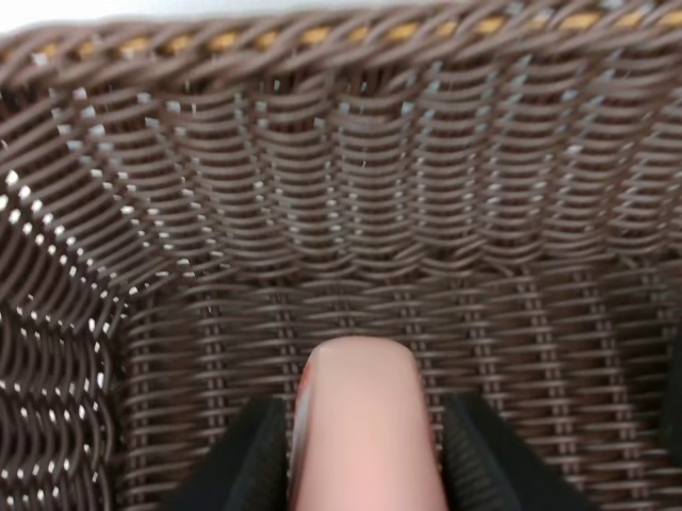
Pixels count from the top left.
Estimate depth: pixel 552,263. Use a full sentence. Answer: The depth of pixel 552,263 is 21.3 centimetres.
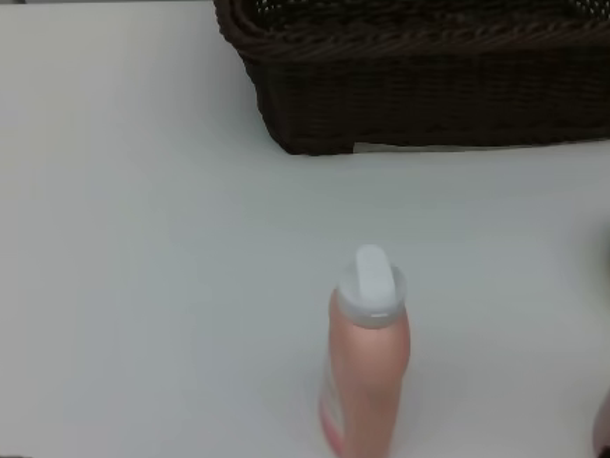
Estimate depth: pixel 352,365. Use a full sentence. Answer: The depth of pixel 352,365 is 34.4 centimetres.
